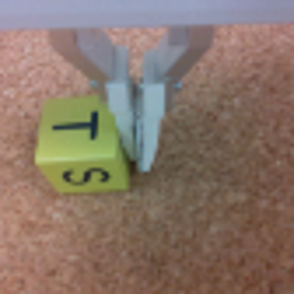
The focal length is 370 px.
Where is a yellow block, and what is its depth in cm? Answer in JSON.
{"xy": [78, 148], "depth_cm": 15.8}
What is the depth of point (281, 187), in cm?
17.8
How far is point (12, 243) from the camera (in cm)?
17.5
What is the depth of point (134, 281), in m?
0.16
